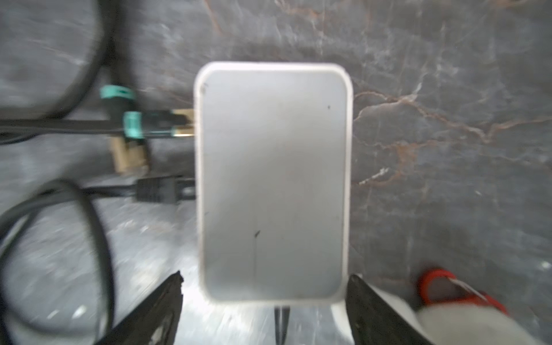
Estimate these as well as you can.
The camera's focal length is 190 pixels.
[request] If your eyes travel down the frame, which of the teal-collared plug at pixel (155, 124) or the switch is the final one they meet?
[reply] The switch.
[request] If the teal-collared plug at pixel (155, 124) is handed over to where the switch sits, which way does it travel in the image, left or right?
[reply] Right.
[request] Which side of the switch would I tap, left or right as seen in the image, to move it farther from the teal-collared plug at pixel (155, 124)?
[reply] Left.
